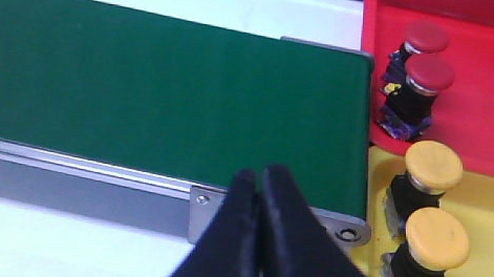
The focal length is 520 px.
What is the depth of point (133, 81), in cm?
37.2
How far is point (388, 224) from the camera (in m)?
0.386
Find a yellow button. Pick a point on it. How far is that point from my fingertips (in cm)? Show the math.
Where the fingertips would meet: at (271, 209), depth ≈ 11.7 cm
Yellow button: at (436, 237), depth ≈ 30.7 cm
Forward = object depth − fingertip depth = 30.7 − 11.7 = 19.0 cm
Right of the fingertips ≈ 10.2 cm
Down from the fingertips ≈ 6.8 cm
Distance = √(forward² + right² + down²) = √(19.0² + 10.2² + 6.8²) = 22.6 cm
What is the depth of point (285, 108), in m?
0.372
